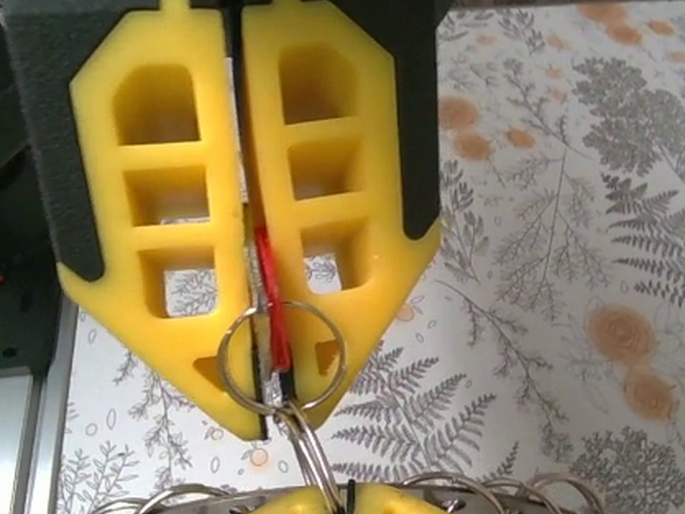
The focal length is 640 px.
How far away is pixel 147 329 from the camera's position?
0.290 feet

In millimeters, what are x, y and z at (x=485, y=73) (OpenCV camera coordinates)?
(119, -153, 541)

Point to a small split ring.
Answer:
(222, 362)

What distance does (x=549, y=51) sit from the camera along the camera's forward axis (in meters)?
0.564

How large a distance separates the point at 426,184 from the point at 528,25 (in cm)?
55.8

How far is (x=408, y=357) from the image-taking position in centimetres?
36.9

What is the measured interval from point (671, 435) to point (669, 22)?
16.71 inches

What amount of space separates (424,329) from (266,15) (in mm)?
312

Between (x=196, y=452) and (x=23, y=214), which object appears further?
(x=23, y=214)

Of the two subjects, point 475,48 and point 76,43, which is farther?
point 475,48

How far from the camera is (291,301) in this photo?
9.1cm

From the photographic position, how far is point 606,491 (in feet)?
1.058

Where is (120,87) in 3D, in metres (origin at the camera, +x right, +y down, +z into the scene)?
(-0.028, -0.021, 0.081)

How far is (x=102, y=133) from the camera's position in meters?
0.082

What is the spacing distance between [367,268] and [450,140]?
0.409 m

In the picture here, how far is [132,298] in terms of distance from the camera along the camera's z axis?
87mm

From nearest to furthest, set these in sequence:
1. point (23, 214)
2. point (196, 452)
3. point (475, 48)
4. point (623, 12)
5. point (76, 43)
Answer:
point (76, 43)
point (196, 452)
point (23, 214)
point (475, 48)
point (623, 12)

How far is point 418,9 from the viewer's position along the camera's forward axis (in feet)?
0.283
